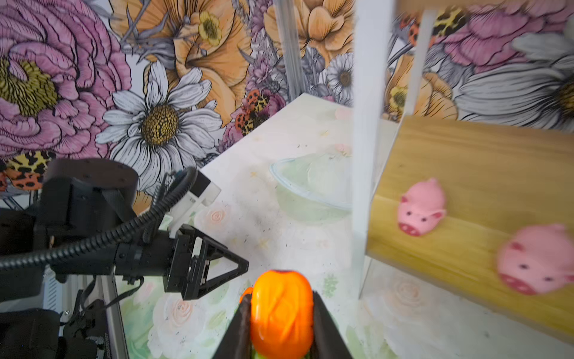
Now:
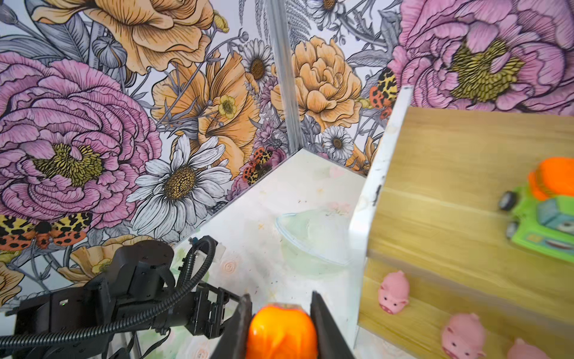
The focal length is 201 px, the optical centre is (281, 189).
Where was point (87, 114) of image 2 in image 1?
[22, 16]
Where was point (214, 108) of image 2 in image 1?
[193, 28]
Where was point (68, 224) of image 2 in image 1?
[27, 164]
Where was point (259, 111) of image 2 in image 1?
[250, 40]
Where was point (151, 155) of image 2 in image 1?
[118, 84]
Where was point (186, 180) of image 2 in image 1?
[167, 122]
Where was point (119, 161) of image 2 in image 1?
[78, 89]
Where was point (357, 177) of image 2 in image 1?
hidden
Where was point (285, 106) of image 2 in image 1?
[283, 37]
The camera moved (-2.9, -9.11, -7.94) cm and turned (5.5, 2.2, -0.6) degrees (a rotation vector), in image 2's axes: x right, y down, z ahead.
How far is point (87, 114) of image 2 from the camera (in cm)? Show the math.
Same point in image 1: (22, 16)
Lens distortion: small, but non-square pixels can throw off triangulation
Depth by eye ≈ 40.8 cm
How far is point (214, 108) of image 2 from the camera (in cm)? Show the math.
Same point in image 1: (193, 28)
Lens distortion: small, but non-square pixels can throw off triangulation
Depth by eye ≈ 57.3 cm
